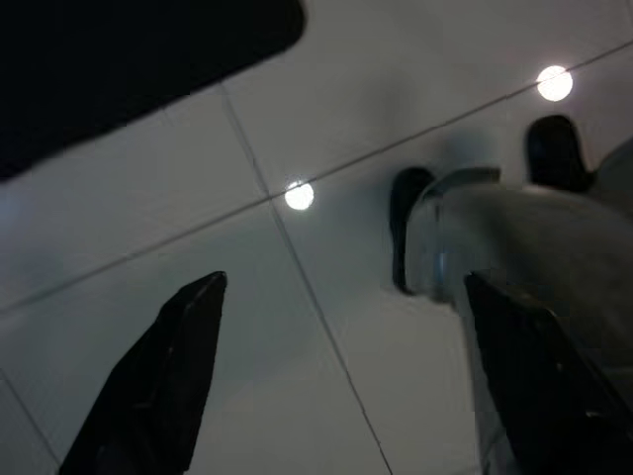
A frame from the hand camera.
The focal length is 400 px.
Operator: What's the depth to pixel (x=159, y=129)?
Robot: 22.6 in
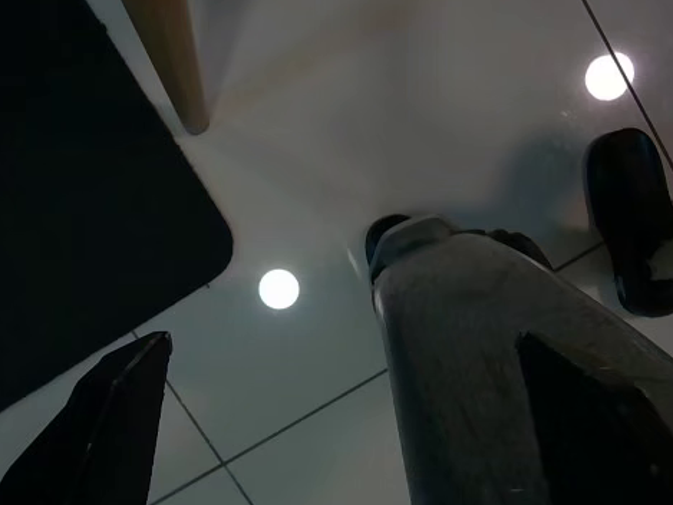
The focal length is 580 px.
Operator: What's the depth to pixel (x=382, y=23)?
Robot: 22.6 in
